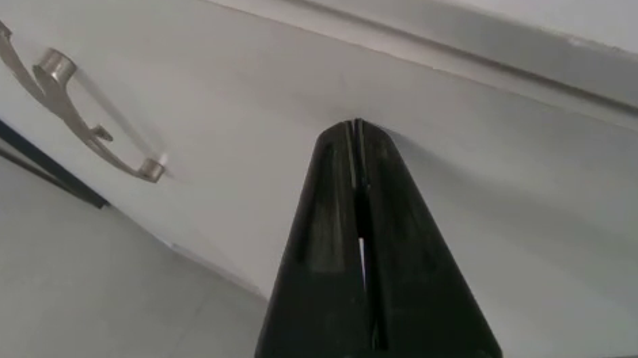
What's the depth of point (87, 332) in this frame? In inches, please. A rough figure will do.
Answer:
Approximately 40in.
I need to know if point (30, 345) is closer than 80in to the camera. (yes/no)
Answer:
Yes.
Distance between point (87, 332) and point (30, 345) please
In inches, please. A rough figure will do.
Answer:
Approximately 5in.
